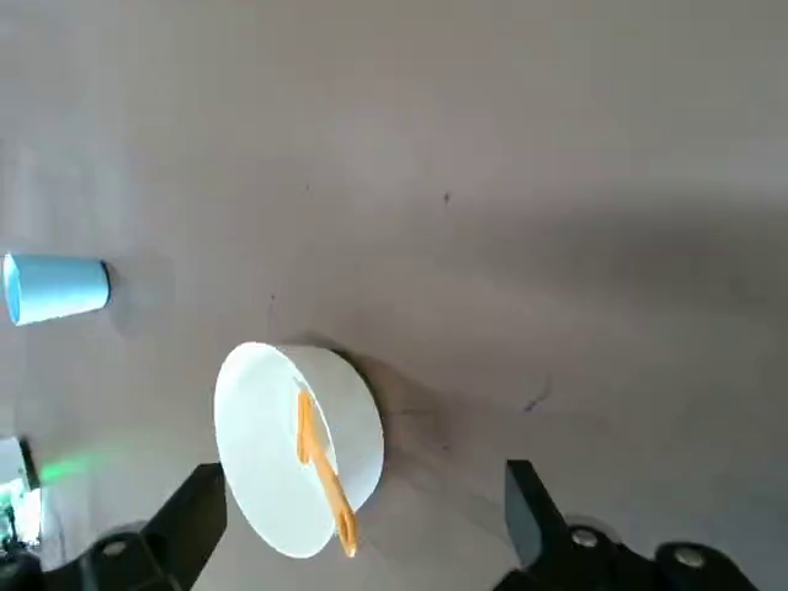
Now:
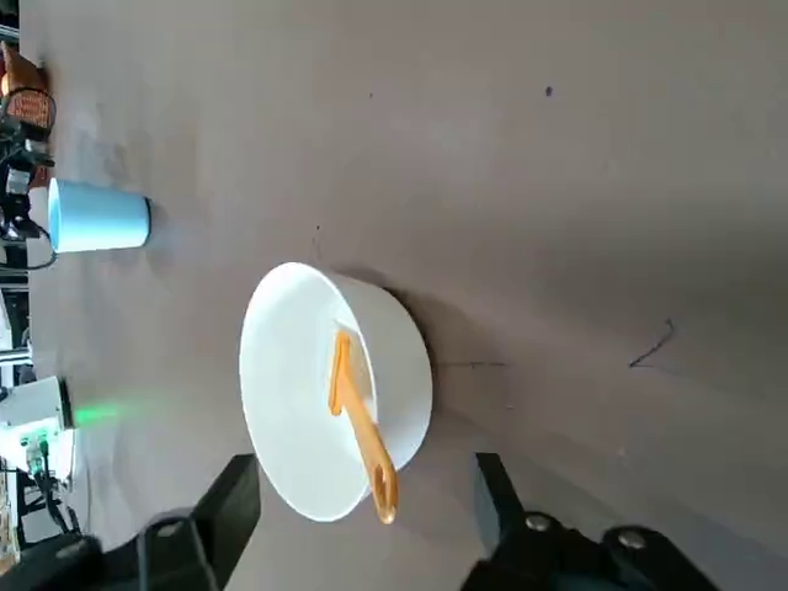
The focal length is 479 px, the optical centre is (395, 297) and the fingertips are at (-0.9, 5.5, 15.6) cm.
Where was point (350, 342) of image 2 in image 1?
[309, 403]
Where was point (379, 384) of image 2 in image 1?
[337, 441]
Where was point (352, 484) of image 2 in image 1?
[322, 526]
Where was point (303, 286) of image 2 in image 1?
[263, 361]
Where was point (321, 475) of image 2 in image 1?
[295, 519]
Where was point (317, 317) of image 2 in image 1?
[279, 383]
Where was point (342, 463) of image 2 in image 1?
[313, 507]
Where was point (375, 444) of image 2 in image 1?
[337, 492]
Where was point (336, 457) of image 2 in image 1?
[308, 501]
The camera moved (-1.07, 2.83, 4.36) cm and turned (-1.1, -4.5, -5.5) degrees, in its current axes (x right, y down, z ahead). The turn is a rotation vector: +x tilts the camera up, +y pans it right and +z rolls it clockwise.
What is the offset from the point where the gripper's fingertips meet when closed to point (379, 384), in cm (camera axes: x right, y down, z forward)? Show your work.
In image 1: (337, 441)
Lens distortion: small
Corrected for the turn = (337, 441) rotated by (1.1, 4.5, 5.5) degrees = (362, 426)
Parallax in y = 426 − 384 = 42 px
Pixels from centre = 426 − 297 = 129 px
Depth = (focal length × move down − pixels from centre × move ahead) / parallax = (479 × 2.83 − 129 × 4.36) / 42 = (1355.57 − 562.44) / 42 = 793.13 / 42 = 18.9 cm
Right of the camera = (x − centre x) × depth / focal length = (379 − 395) × 18.9 / 479 = -0.6 cm
Down from the camera = (y − centre y) × depth / focal length = (384 − 297) × 18.9 / 479 = 3.4 cm
From the fingertips = (right, down, depth) − fingertips = (-0.6, 3.4, 18.9) − (-0.9, 5.5, 15.6) = (0.3, -2.1, 3.3) cm
Would the fingertips close on that exact spot? no
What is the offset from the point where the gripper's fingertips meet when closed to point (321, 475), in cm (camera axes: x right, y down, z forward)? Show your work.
In image 1: (295, 519)
Lens distortion: small
Corrected for the turn = (295, 519) rotated by (1.1, 4.5, 5.5) degrees = (315, 496)
Parallax in y = 496 − 475 = 21 px
Pixels from centre = 496 − 297 = 199 px
Depth = (focal length × move down − pixels from centre × move ahead) / parallax = (479 × 2.83 − 199 × 4.36) / 21 = (1355.57 − 867.64) / 21 = 487.93 / 21 = 23.2 cm
Right of the camera = (x − centre x) × depth / focal length = (321 − 395) × 23.2 / 479 = -3.6 cm
Down from the camera = (y − centre y) × depth / focal length = (475 − 297) × 23.2 / 479 = 8.6 cm
From the fingertips = (right, down, depth) − fingertips = (-3.6, 8.6, 23.2) − (-0.9, 5.5, 15.6) = (-2.7, 3.1, 7.6) cm
Would the fingertips close on that exact spot? no
